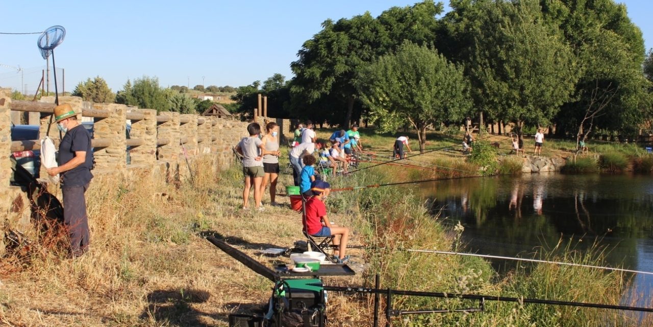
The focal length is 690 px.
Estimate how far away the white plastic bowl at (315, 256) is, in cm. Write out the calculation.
Endpoints: (303, 252), (325, 260)
Physical size ≈ 18.5 cm
Size in the image = √((325 − 303)² + (260 − 252)²) = 23 px
Depth = focal length × physical size / size in the image = 690 × 18.5 / 23 = 555.0 cm
